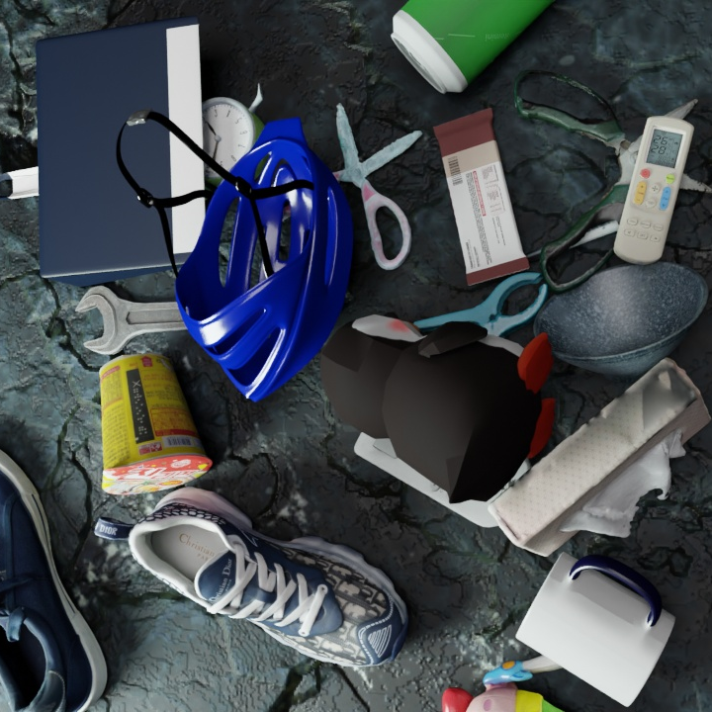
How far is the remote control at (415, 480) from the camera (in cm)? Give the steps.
Opposite edges: (354, 442), (528, 470)
Physical size across the view ~ 15.4 cm
Apparent size = sqrt((528 - 354)**2 + (470 - 442)**2) = 176 px
Focal length ~ 910 px
Depth = focal length * physical size / apparent size = 910 * 15.4 / 176 = 79.6 cm
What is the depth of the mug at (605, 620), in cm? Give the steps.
Opposite edges: (539, 589), (657, 662)
Physical size across the view ~ 10.7 cm
Apparent size = sqrt((657 - 539)**2 + (662 - 589)**2) = 139 px
Depth = focal length * physical size / apparent size = 910 * 10.7 / 139 = 70.1 cm
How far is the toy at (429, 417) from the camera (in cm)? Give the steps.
Opposite edges: (328, 399), (552, 399)
Physical size across the view ~ 17.9 cm
Apparent size = 552 - 328 = 224 px
Depth = focal length * physical size / apparent size = 910 * 17.9 / 224 = 72.7 cm
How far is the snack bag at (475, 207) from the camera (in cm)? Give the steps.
Opposite edges: (461, 117), (498, 277)
Physical size across the view ~ 14.6 cm
Apparent size = sqrt((498 - 461)**2 + (277 - 117)**2) = 164 px
Depth = focal length * physical size / apparent size = 910 * 14.6 / 164 = 81.0 cm
